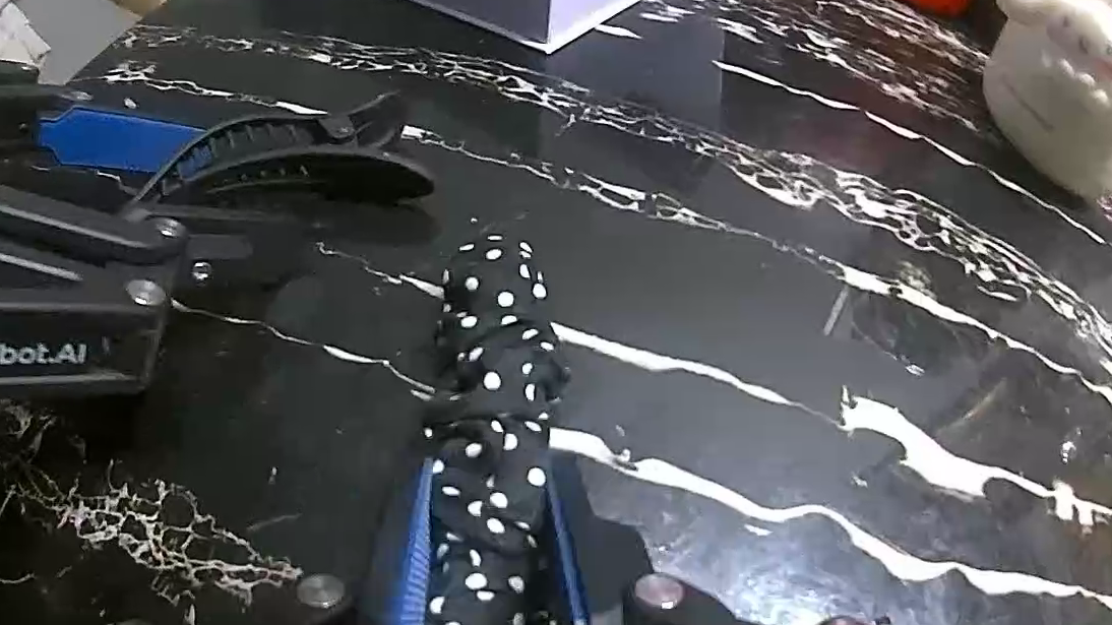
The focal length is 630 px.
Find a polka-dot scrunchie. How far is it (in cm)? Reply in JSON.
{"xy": [503, 373], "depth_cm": 12.4}
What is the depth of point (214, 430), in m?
0.137
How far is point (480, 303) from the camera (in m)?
0.137
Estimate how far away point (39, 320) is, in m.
0.077
